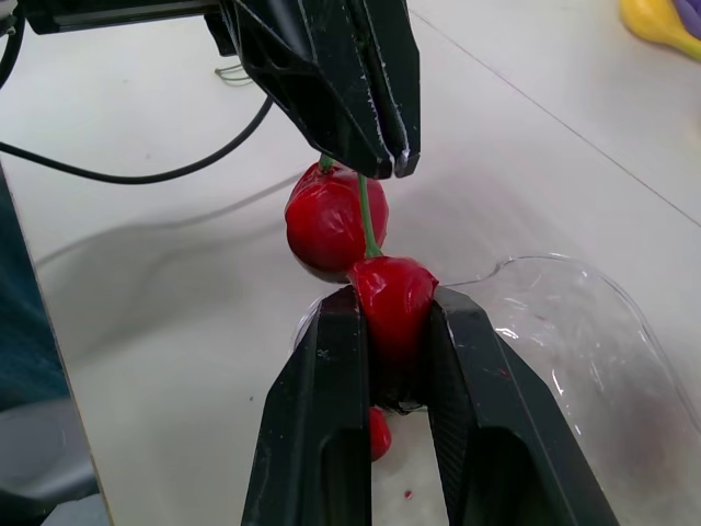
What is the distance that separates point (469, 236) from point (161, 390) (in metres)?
0.21

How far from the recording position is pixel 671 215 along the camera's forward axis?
288 mm

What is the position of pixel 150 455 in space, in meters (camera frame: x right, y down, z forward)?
(-0.108, 0.102, 0.233)

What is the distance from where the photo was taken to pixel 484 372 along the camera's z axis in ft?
0.21

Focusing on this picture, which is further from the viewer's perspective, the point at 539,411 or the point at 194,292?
the point at 194,292

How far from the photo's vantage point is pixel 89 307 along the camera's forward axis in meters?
0.28

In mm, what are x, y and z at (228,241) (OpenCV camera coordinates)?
(-84, -17, 297)

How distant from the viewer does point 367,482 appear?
0.206 ft

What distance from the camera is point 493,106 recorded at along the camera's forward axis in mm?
349

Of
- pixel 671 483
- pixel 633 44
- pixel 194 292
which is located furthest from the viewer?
pixel 633 44

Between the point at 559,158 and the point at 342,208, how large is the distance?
281 millimetres

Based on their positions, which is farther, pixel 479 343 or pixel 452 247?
pixel 452 247

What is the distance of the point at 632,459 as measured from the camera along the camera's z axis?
0.21 m

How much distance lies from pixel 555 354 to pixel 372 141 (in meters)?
0.21

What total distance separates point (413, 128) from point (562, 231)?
0.24 meters

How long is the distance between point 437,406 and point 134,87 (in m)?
0.41

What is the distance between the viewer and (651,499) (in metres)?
0.20

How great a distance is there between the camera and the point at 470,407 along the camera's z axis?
0.199 ft

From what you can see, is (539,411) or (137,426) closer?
(539,411)

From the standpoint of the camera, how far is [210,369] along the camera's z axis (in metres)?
0.25

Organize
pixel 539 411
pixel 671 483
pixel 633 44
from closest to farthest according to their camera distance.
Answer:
1. pixel 539 411
2. pixel 671 483
3. pixel 633 44

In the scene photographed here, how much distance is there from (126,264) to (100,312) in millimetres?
36

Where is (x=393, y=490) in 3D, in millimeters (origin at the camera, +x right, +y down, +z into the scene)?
(22, 112, 215)
